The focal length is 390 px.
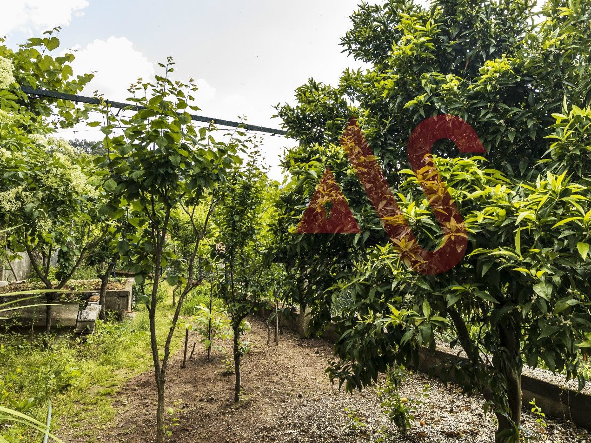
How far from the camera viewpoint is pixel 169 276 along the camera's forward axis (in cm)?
352

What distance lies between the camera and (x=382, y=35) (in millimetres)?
3689

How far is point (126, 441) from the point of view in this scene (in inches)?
145

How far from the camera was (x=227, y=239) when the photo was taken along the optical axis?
15.7 feet

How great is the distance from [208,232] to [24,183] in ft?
6.93

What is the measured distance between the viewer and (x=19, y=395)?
410 centimetres

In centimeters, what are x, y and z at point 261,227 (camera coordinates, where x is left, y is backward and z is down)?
(41, -489, 6)

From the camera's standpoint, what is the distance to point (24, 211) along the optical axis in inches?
155

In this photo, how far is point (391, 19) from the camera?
361 centimetres

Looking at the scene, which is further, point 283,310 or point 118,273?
point 118,273

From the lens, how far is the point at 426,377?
476 cm

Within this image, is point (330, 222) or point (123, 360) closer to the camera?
point (330, 222)

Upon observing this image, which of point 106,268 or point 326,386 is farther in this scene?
point 106,268

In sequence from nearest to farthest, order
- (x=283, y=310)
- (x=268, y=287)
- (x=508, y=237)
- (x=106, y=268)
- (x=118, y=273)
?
1. (x=508, y=237)
2. (x=283, y=310)
3. (x=268, y=287)
4. (x=106, y=268)
5. (x=118, y=273)

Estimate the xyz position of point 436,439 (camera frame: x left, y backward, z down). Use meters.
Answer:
(-1.20, -3.29, 1.82)

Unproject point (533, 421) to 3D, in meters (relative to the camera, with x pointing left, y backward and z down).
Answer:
(-2.11, -3.38, 1.76)

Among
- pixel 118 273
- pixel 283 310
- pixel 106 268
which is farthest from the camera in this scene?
pixel 118 273

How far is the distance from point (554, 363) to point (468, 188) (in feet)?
3.23

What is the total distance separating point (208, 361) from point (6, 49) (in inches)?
186

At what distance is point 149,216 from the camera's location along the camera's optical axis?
3441mm

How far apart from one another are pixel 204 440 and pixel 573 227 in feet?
11.2

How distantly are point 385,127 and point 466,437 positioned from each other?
269 cm

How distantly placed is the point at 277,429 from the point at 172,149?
2.68 meters
